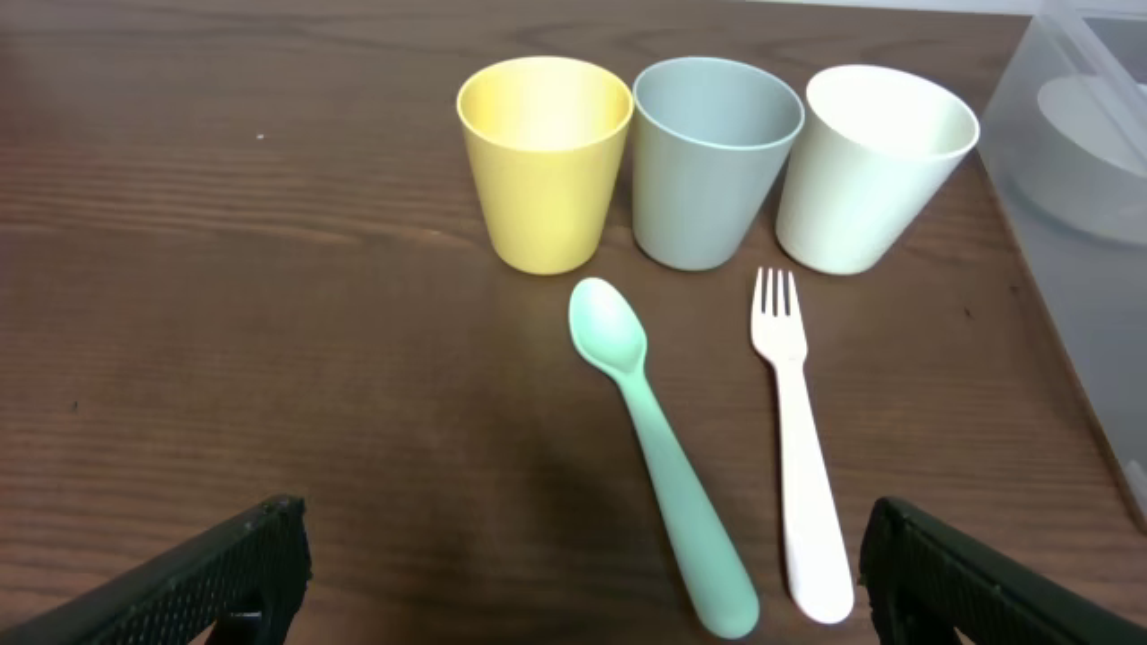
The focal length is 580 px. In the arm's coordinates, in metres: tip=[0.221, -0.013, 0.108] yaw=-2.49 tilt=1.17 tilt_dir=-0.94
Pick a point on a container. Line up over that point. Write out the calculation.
Container: pixel (1065, 115)
Spot straight below the gripper: below the picture
Error right in the picture ≈ 0.239 m
Error up in the picture ≈ 0.226 m
Picture right, in the arm's axes = (cos(yaw), sin(yaw)) = (cos(-2.49), sin(-2.49)) = (-0.795, -0.606)
Picture up, in the arm's axes = (-sin(yaw), cos(yaw)) = (0.606, -0.795)
Move = error right × picture right + error up × picture up = 0.239 × (-0.795, -0.606) + 0.226 × (0.606, -0.795) = (-0.053, -0.325) m
Target = tip + move = (0.221, -0.013) + (-0.053, -0.325) = (0.168, -0.338) m
Distance to move = √((-0.053)² + (-0.325)²) = 0.329 m
Lined up before the move (within 0.02 m)? 0.329 ≥ 0.02, so no
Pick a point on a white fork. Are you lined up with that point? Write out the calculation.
White fork: pixel (818, 574)
Spot straight below the gripper: below the picture
Error right in the picture ≈ 0.091 m
Error up in the picture ≈ 0.030 m
Picture right, in the arm's axes = (cos(yaw), sin(yaw)) = (cos(-2.49), sin(-2.49)) = (-0.795, -0.606)
Picture up, in the arm's axes = (-sin(yaw), cos(yaw)) = (0.606, -0.795)
Move = error right × picture right + error up × picture up = 0.091 × (-0.795, -0.606) + 0.030 × (0.606, -0.795) = (-0.054, -0.079) m
Target = tip + move = (0.221, -0.013) + (-0.054, -0.079) = (0.167, -0.092) m
Distance to move = √((-0.054)² + (-0.079)²) = 0.096 m
Lined up (within 0.02 m)? 0.096 ≥ 0.02, so no
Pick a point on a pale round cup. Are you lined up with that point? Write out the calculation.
Pale round cup: pixel (889, 176)
Spot straight below the gripper: below the picture
Error right in the picture ≈ 0.135 m
Error up in the picture ≈ 0.174 m
Picture right, in the arm's axes = (cos(yaw), sin(yaw)) = (cos(-2.49), sin(-2.49)) = (-0.795, -0.606)
Picture up, in the arm's axes = (-sin(yaw), cos(yaw)) = (0.606, -0.795)
Move = error right × picture right + error up × picture up = 0.135 × (-0.795, -0.606) + 0.174 × (0.606, -0.795) = (-0.002, -0.220) m
Target = tip + move = (0.221, -0.013) + (-0.002, -0.220) = (0.219, -0.233) m
Distance to move = √((-0.002)² + (-0.220)²) = 0.220 m
Lined up (within 0.02 m)? 0.220 ≥ 0.02, so no
